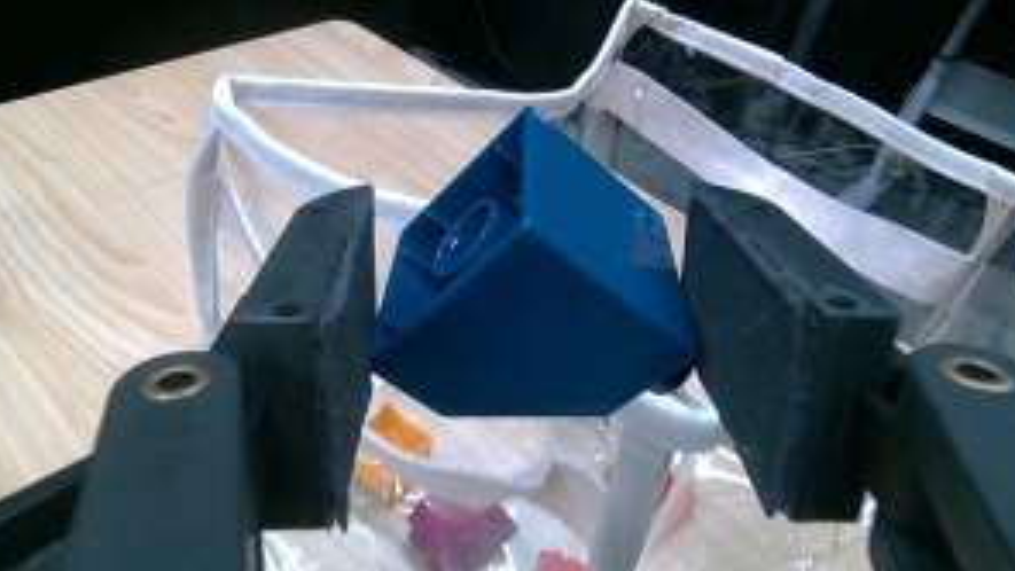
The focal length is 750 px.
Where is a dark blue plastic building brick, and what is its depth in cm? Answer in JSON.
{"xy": [535, 325], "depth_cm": 9.2}
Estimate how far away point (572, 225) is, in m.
0.094
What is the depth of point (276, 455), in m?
0.073
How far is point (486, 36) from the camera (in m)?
1.816
